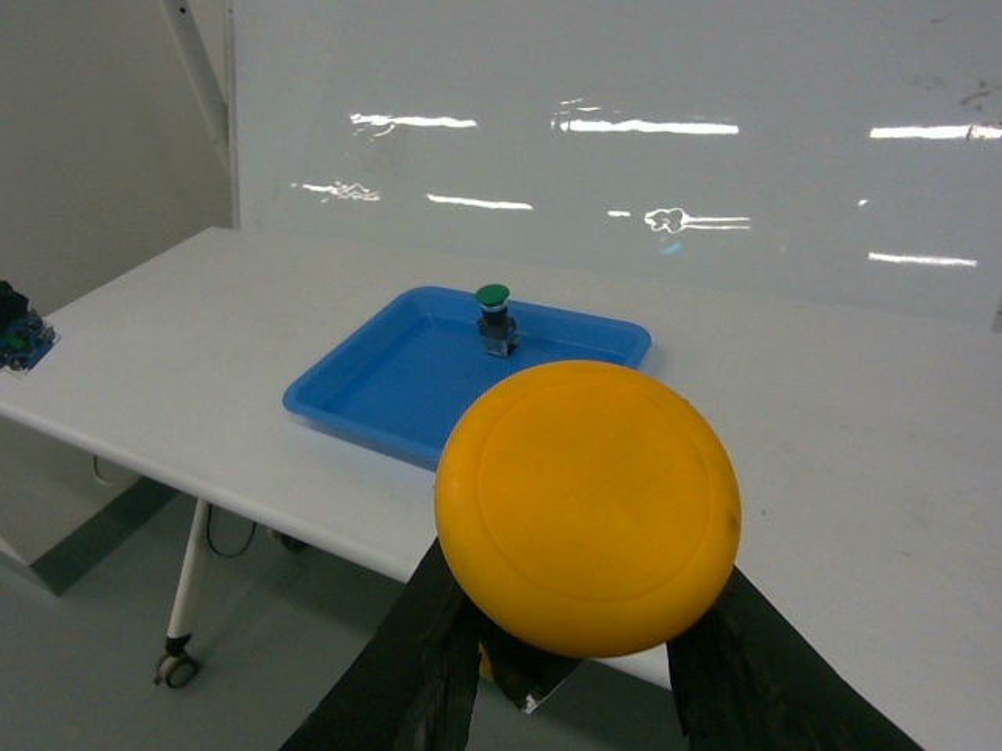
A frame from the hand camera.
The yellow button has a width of 3.7 cm.
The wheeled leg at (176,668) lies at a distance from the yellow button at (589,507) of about 140.3 cm.
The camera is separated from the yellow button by 7.3 cm.
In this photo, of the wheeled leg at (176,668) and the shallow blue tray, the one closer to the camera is the shallow blue tray.
